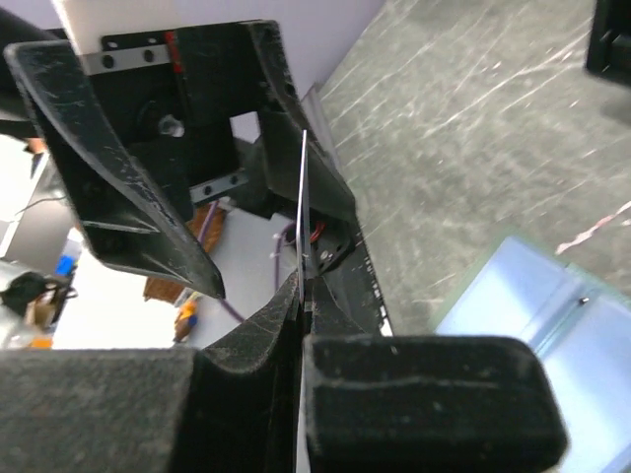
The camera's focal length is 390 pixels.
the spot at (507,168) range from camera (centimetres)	31.7
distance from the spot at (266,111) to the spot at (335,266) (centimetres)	25.8
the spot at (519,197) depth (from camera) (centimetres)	29.9
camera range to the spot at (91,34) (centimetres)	17.7
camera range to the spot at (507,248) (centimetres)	29.2
